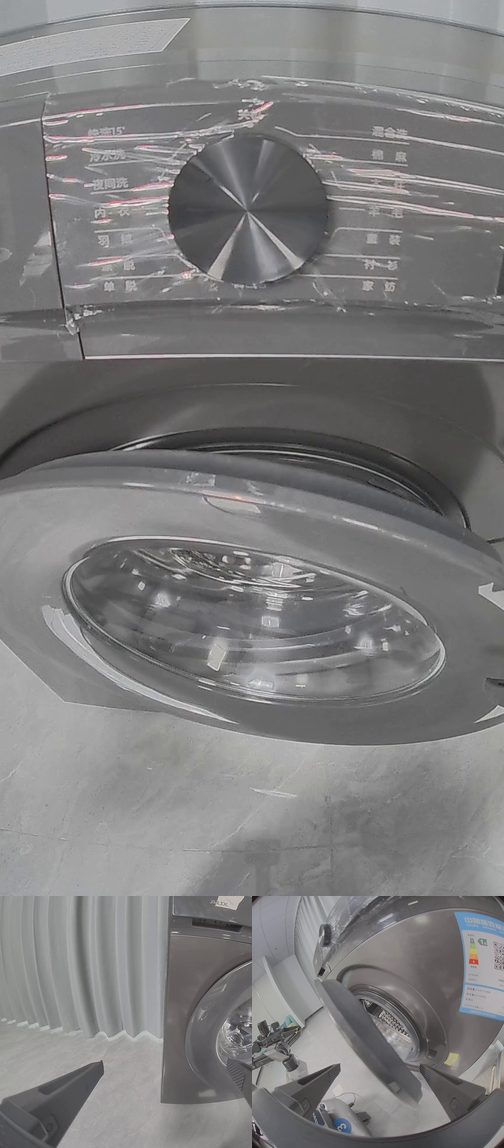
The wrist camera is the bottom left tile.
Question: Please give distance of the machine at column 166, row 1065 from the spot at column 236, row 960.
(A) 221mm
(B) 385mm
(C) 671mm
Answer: B

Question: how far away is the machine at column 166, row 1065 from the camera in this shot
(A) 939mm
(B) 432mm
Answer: B

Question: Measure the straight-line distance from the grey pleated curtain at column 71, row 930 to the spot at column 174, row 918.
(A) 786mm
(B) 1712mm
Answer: A

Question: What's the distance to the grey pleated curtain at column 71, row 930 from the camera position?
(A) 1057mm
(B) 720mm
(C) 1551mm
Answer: B

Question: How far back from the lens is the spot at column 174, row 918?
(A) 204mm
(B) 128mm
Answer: A

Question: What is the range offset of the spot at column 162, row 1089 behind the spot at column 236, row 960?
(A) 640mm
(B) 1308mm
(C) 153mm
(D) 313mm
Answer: D

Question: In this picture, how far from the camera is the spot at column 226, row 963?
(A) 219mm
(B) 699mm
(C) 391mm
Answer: A

